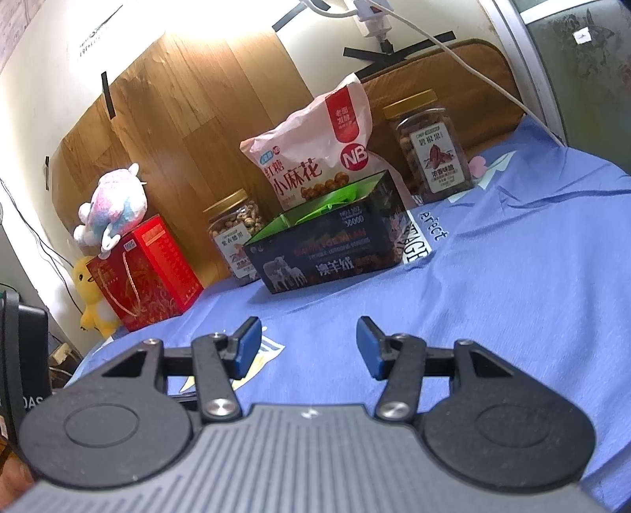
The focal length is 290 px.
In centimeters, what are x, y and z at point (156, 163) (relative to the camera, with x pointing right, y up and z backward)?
(-33.1, 19.5, -55.0)

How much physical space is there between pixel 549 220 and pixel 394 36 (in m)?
0.413

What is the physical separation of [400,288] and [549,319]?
14.7cm

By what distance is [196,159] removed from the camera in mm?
539

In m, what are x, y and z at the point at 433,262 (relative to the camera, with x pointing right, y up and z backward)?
(0.118, -0.008, -0.264)

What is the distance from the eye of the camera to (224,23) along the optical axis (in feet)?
1.357

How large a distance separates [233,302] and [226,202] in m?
0.171

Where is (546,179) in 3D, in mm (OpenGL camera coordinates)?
(299, 94, -273)

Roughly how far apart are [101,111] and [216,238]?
451 millimetres

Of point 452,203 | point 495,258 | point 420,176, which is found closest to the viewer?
point 495,258

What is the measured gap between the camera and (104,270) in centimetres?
52.1

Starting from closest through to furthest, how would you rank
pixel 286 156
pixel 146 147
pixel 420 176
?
pixel 420 176 → pixel 286 156 → pixel 146 147

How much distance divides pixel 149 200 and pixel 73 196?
271mm

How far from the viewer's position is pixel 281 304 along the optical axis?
0.375m

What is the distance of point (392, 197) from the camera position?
14.01 inches

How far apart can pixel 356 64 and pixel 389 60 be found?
61mm

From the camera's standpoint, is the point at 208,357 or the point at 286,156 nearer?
the point at 208,357

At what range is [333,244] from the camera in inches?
13.28

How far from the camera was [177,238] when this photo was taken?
24.53 inches

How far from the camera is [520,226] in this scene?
0.798 feet

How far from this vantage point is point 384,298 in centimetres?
27.2

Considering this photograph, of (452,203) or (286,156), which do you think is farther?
(286,156)

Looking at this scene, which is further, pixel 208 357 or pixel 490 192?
pixel 490 192
